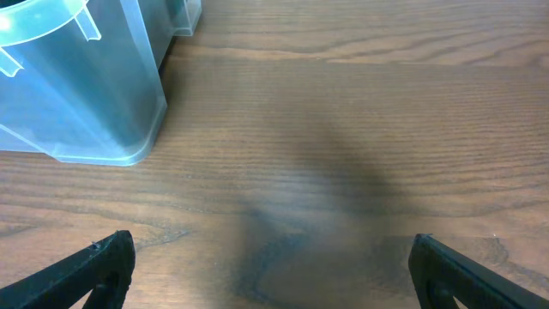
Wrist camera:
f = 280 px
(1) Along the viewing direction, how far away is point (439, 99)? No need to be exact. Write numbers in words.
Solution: twenty-six centimetres
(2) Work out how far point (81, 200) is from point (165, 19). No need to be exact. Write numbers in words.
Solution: eighteen centimetres
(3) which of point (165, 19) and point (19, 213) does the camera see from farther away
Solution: point (165, 19)
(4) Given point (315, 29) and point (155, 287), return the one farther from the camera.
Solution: point (315, 29)
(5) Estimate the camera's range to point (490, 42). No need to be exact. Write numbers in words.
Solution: thirty-one centimetres
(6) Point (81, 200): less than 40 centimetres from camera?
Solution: yes
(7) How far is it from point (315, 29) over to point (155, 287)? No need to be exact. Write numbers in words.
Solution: thirty centimetres
